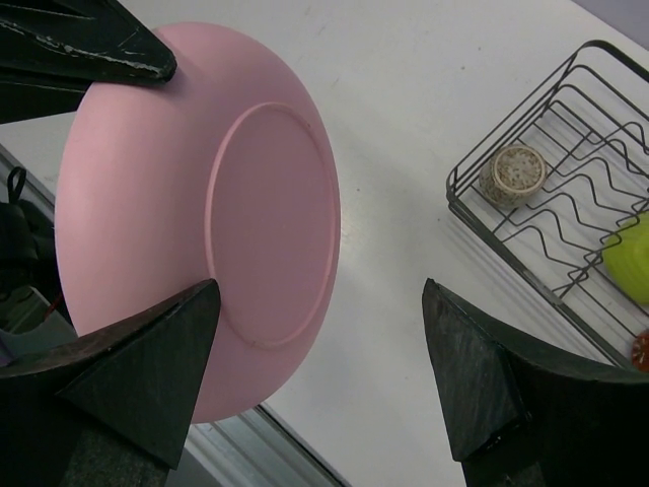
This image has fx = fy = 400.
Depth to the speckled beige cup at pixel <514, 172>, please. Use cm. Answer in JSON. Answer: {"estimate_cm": 46.9}
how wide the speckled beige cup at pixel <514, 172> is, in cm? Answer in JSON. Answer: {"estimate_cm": 7.7}
